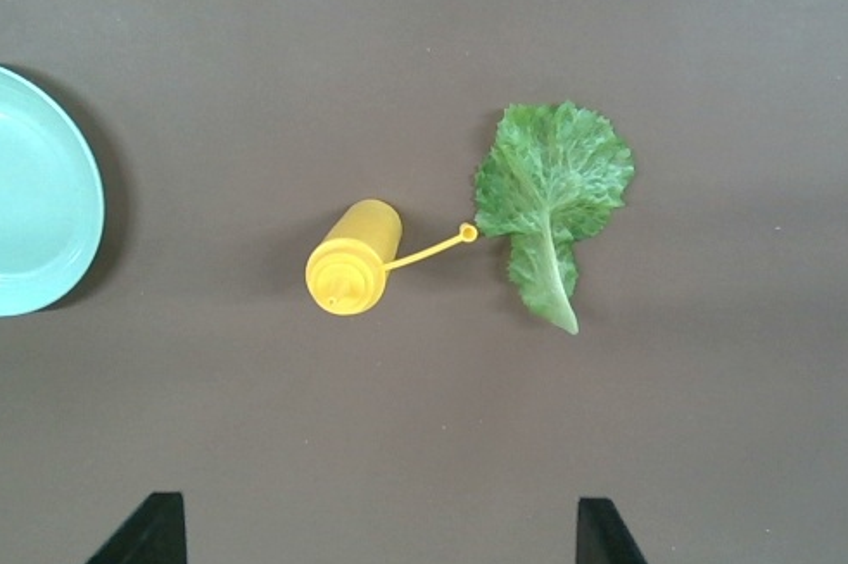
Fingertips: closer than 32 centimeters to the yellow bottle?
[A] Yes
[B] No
A

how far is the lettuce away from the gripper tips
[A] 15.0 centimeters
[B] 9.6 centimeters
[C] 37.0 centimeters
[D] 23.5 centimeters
C

